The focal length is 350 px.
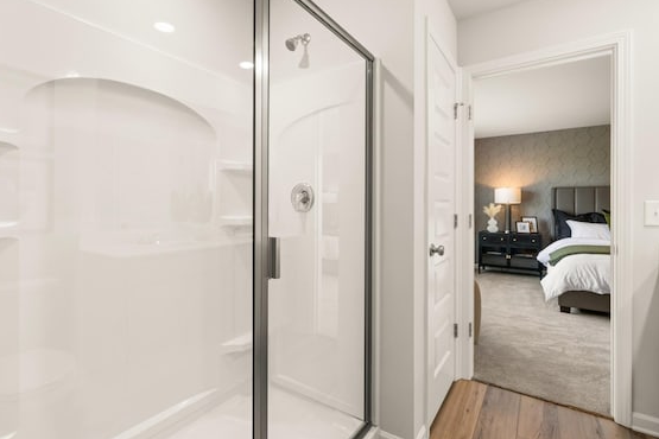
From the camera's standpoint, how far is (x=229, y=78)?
111 cm

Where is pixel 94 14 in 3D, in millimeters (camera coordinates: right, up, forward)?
(-689, 600, 957)

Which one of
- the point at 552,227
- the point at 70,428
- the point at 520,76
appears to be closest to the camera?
the point at 70,428

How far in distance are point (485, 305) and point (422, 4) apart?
354 centimetres

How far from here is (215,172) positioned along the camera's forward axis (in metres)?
1.13

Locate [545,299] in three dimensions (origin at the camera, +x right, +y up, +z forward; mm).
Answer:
(2571, -951, 4313)

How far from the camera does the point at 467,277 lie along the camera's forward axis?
244cm

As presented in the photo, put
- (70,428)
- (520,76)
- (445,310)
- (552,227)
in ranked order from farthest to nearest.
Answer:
(552,227)
(520,76)
(445,310)
(70,428)

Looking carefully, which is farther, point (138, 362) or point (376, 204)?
point (376, 204)

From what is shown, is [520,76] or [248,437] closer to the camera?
[248,437]

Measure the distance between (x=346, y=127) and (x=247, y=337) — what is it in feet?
3.19

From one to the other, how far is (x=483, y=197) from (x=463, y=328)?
494 centimetres

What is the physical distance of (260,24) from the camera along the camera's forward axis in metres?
1.11

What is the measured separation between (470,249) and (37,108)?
237 centimetres

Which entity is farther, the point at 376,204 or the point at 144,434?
the point at 376,204

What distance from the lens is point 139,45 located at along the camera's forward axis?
105 cm

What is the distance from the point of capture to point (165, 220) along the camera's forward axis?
1.09 m

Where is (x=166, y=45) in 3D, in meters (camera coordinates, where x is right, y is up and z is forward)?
(-0.54, 0.57, 1.09)

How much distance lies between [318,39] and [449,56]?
3.67ft

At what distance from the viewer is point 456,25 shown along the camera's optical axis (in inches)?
95.1

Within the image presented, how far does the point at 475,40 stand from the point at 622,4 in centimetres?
74

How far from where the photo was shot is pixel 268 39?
1138mm

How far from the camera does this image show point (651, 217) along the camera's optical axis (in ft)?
6.22
